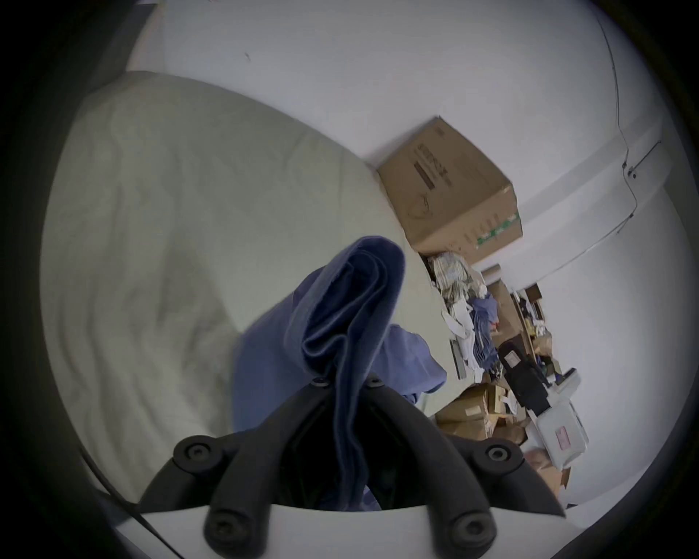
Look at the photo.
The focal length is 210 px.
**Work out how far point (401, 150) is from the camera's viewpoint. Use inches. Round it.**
~38 in

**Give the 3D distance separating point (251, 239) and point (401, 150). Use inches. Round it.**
~40 in

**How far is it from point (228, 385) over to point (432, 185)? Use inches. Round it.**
~38 in

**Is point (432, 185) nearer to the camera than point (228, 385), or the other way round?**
point (228, 385)

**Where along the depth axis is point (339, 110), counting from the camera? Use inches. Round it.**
~30 in

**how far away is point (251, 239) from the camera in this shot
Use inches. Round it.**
~13 in

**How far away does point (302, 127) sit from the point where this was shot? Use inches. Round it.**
~28 in

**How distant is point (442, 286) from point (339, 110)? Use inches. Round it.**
~37 in

